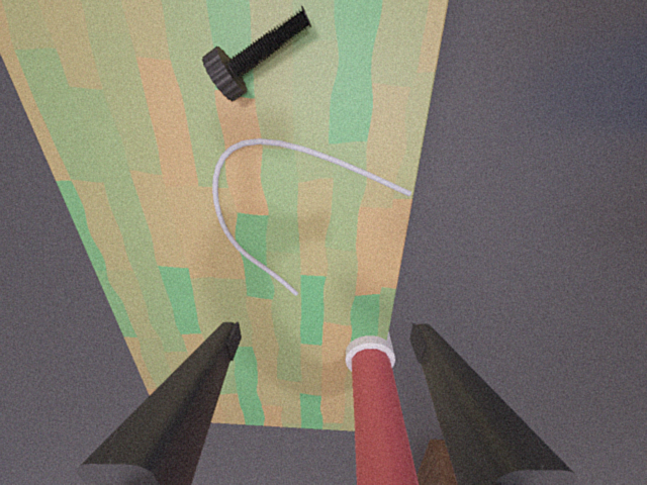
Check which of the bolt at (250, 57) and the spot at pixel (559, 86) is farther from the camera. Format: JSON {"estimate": "spot at pixel (559, 86)"}
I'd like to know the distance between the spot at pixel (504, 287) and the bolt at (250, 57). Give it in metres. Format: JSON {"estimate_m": 1.541}
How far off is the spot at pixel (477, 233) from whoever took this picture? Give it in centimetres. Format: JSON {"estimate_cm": 122.7}
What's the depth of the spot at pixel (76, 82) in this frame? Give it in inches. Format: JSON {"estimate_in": 12.4}
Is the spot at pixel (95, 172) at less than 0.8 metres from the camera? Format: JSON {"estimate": true}
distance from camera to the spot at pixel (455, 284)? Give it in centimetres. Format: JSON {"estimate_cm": 135.8}
